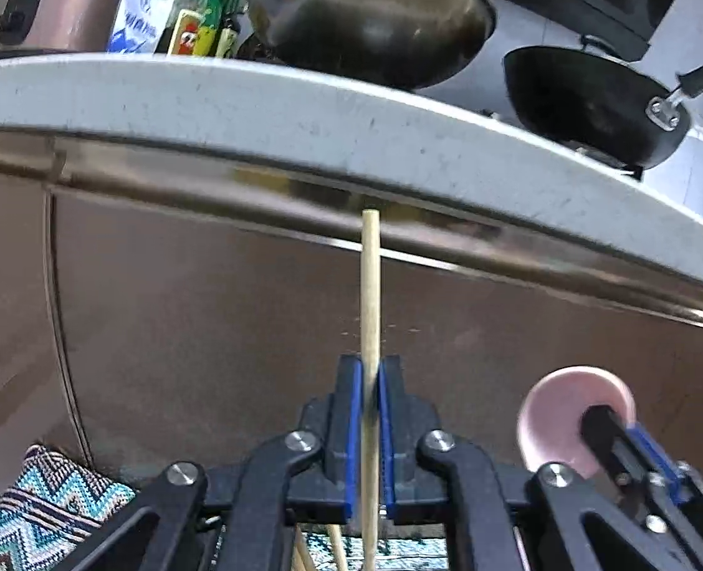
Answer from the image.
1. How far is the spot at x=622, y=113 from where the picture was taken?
35.3 cm.
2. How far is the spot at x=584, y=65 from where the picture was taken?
34.4 cm.
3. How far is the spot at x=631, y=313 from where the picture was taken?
22.4 cm.
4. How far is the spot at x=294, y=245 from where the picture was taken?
20.0 cm.
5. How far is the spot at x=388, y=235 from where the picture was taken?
19.8 cm.
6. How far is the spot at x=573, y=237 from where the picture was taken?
19.6 cm.
